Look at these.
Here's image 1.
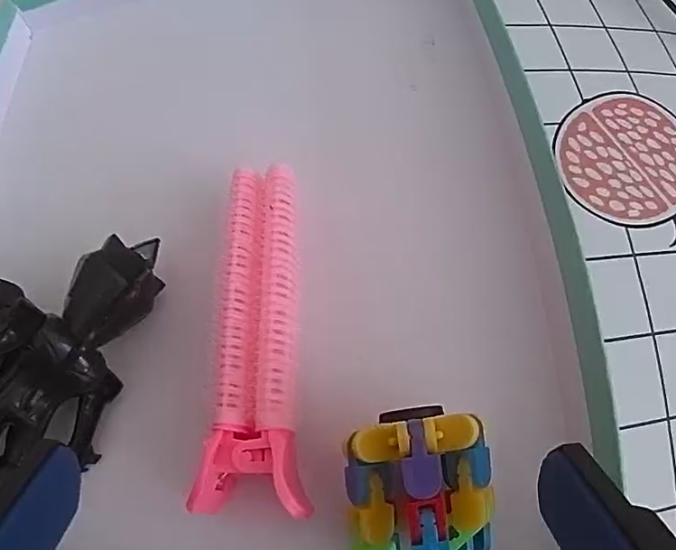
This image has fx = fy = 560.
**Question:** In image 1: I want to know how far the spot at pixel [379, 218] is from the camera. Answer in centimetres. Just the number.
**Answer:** 18.5

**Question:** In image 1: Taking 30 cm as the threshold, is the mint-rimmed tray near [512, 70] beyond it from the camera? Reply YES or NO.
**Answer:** NO

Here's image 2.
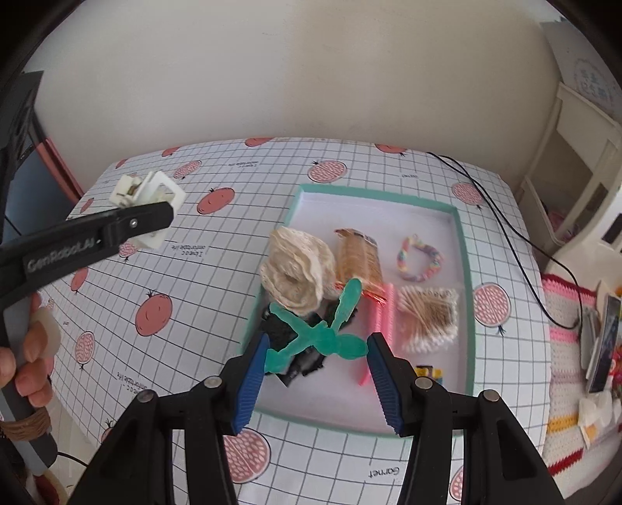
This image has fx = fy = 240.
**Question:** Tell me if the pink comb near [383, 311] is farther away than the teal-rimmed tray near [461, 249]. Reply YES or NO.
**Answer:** NO

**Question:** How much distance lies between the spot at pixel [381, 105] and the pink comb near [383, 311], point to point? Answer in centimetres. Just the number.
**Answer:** 42.4

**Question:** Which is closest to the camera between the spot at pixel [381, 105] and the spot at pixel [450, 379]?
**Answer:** spot at pixel [450, 379]

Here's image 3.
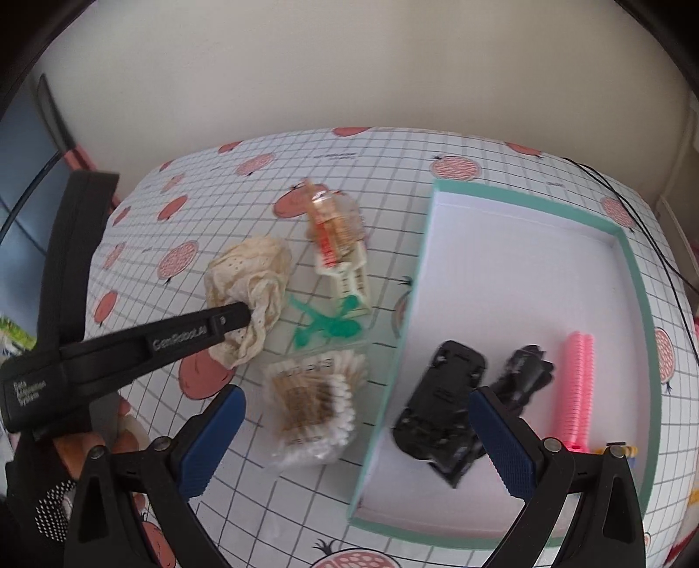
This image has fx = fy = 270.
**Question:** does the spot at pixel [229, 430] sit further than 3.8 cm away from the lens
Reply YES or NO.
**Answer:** YES

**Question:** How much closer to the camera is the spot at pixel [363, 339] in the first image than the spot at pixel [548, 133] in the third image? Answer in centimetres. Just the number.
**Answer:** 12.7

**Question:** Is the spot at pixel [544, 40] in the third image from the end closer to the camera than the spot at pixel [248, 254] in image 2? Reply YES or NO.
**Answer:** YES

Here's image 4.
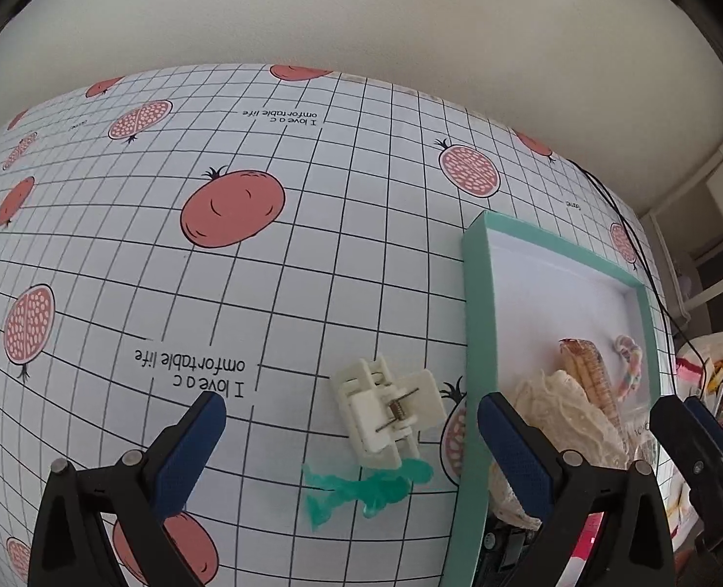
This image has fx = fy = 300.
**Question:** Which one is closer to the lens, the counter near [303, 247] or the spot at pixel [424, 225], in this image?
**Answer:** counter near [303, 247]

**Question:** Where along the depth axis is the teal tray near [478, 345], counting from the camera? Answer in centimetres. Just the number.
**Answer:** 15.3

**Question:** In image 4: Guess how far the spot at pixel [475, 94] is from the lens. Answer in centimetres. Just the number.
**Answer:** 30.8

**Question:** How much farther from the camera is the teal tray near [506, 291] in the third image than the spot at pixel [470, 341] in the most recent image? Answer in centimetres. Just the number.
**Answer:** 2.9

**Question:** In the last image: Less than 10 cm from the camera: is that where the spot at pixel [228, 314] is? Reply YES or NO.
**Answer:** NO

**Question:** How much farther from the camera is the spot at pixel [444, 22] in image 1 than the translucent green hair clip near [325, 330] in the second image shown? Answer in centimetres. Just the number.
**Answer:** 9.5

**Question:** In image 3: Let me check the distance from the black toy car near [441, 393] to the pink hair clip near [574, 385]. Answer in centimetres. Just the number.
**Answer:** 9.4

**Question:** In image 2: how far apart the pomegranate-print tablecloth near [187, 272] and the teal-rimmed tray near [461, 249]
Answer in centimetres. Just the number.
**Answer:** 36.1

